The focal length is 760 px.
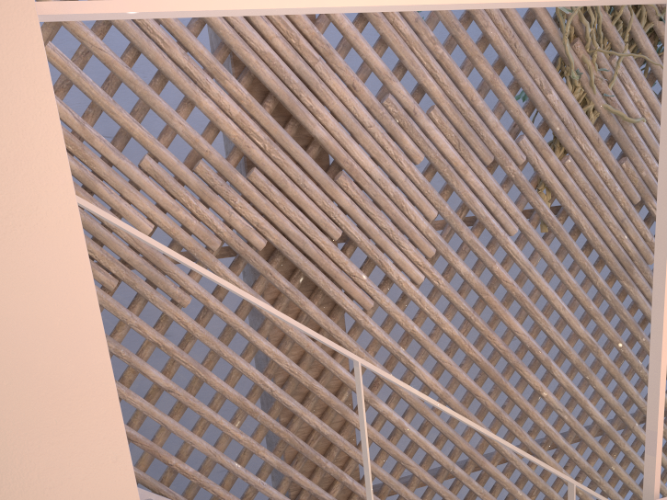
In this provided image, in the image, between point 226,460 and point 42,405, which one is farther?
point 226,460

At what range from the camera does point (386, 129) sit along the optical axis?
2.26 metres

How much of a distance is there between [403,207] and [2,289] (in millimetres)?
1830

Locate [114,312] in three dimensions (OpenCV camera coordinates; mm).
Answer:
(-526, 143, 1881)

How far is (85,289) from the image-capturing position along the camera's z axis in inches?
20.2

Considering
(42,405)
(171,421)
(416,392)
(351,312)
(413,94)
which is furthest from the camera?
(413,94)

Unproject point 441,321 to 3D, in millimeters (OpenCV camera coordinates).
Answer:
(320, 205, 2328)

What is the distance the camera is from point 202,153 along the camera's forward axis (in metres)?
2.01

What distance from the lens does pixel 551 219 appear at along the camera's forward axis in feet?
8.28

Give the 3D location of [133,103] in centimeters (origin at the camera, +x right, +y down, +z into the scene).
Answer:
(-82, -55, 349)

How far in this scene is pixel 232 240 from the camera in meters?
2.03

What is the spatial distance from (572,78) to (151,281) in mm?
1420

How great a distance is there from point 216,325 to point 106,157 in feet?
5.78

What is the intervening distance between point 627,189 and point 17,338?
2479 mm

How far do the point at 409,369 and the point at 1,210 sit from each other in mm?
1875

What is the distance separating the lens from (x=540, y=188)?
8.37ft

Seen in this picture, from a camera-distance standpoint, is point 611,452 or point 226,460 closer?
point 226,460

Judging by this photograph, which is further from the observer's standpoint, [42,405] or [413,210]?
[413,210]

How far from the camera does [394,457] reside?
2.25 m

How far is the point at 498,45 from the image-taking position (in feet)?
7.97

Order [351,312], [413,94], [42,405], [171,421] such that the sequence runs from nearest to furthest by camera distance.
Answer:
[42,405]
[171,421]
[351,312]
[413,94]

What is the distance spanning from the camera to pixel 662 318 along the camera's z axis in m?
0.82

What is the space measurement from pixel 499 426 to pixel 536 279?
1.55ft
